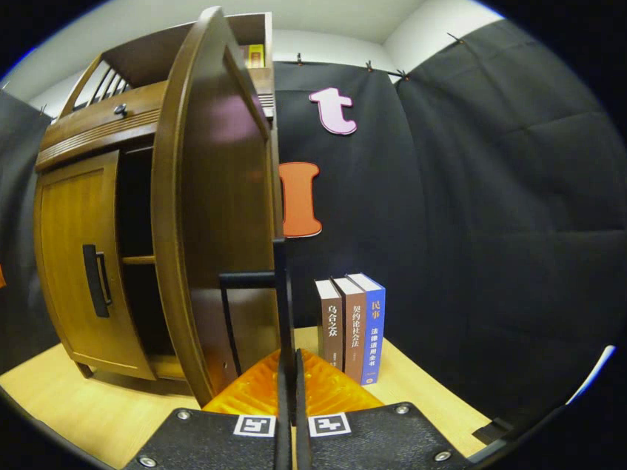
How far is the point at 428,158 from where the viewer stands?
909 millimetres

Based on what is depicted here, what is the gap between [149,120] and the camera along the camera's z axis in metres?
0.299

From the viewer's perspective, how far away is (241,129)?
21.3 centimetres

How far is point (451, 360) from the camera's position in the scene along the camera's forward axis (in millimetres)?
772

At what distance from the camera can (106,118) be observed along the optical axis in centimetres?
27.5

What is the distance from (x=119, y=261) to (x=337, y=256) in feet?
2.361

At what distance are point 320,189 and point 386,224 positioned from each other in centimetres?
30.5

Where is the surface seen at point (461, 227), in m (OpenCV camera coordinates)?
(0.593, -0.038, 0.810)

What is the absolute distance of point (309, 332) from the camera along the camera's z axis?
0.739 metres

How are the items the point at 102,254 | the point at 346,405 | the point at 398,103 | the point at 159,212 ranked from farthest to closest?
the point at 398,103 > the point at 102,254 > the point at 159,212 > the point at 346,405

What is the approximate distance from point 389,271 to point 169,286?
907 mm

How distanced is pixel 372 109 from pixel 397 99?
184mm

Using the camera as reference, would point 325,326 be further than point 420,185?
No

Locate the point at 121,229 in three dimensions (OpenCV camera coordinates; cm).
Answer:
(-35.0, -1.6, 32.8)

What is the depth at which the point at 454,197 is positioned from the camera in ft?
2.718

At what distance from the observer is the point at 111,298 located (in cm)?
30.1

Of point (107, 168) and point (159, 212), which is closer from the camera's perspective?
point (159, 212)

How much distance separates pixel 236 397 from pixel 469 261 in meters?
0.958

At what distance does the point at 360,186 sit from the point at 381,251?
0.300 metres

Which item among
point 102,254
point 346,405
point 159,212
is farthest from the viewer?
point 102,254

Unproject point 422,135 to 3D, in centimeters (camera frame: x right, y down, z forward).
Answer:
(51.1, -51.1, 91.5)

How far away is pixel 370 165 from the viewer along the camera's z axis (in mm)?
914

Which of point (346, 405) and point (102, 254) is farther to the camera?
point (102, 254)
